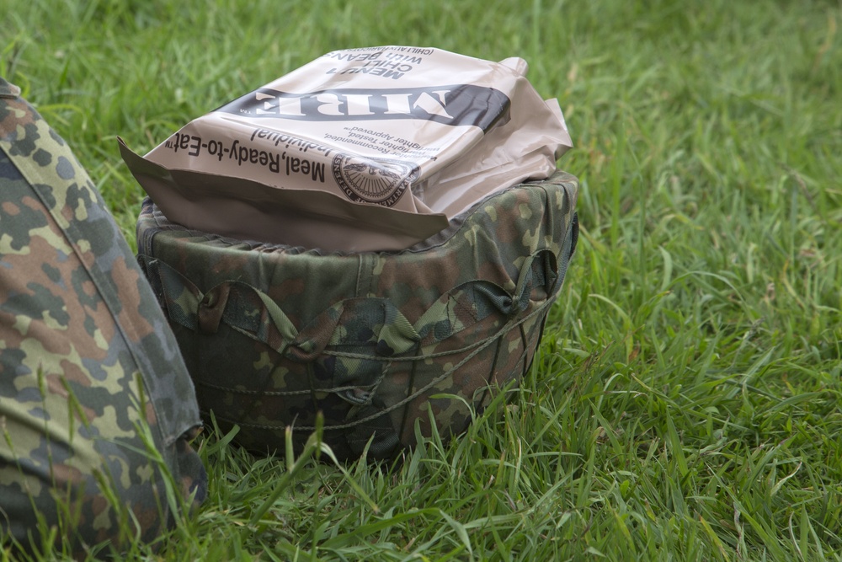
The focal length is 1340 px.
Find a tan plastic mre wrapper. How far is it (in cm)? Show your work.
Location: (356, 151)
Edges: (141, 184), (562, 117)
Size in the image = √((562 - 141)² + (184 - 117)²) = 426 px
True size ≈ 25.5 cm
Distance from the camera = focal length × true size / size in the image = 1340 × 25.5 / 426 = 80.2 cm
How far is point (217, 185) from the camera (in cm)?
78.1
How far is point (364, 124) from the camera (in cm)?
82.3
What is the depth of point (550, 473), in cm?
84.3
